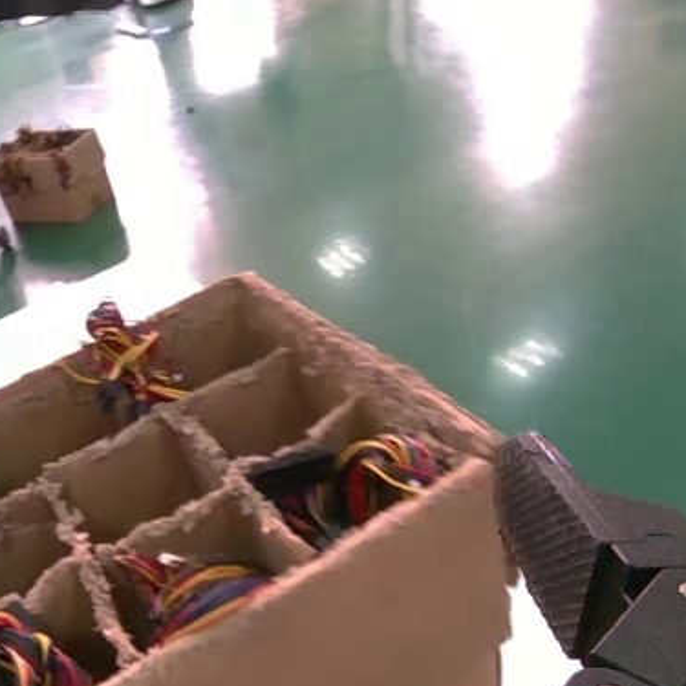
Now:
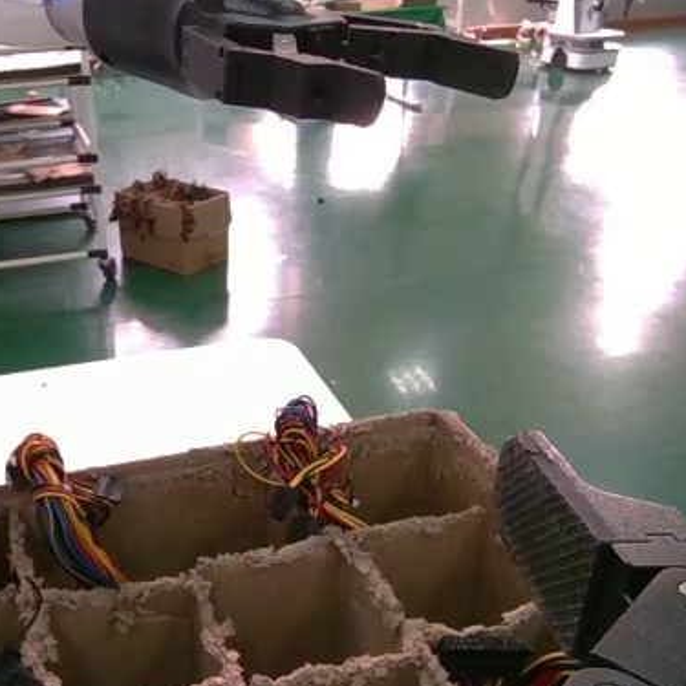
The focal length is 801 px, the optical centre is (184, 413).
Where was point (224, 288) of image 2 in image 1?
[118, 223]
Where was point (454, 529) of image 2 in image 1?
[266, 373]
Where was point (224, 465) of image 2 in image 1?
[57, 380]
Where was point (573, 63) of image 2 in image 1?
out of view
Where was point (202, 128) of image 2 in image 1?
[62, 71]
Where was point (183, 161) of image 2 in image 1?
[51, 109]
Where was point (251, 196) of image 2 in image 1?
[124, 125]
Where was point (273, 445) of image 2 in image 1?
[93, 349]
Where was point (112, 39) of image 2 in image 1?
out of view
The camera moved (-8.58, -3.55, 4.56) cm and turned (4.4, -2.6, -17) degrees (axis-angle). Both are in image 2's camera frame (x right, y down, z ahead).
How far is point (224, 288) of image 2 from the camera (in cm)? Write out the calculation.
Match in image 1: (118, 223)
Lens distortion: small
Corrected for the turn = (118, 223) rotated by (-4.4, 2.6, 17) degrees = (203, 281)
Parallax in x = 203 - 224 = -21 px
Pixels from centre = 203 - 184 = 19 px
Depth = (focal length × move right - pixels from centre × move ahead) / parallax = (801 × (-8.58) - 19 × 4.56) / (-21) = (-6872.58 - 86.64) / (-21) = -6959.22 / (-21) = 331.4 cm
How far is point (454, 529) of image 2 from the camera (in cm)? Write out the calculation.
Match in image 1: (266, 373)
Lens distortion: small
Corrected for the turn = (266, 373) rotated by (-4.4, 2.6, 17) degrees = (302, 465)
Parallax in x = 302 - 454 = -152 px
Pixels from centre = 302 - 184 = 118 px
Depth = (focal length × move right - pixels from centre × move ahead) / parallax = (801 × (-8.58) - 118 × 4.56) / (-152) = (-6872.58 - 538.08) / (-152) = -7410.66 / (-152) = 48.8 cm
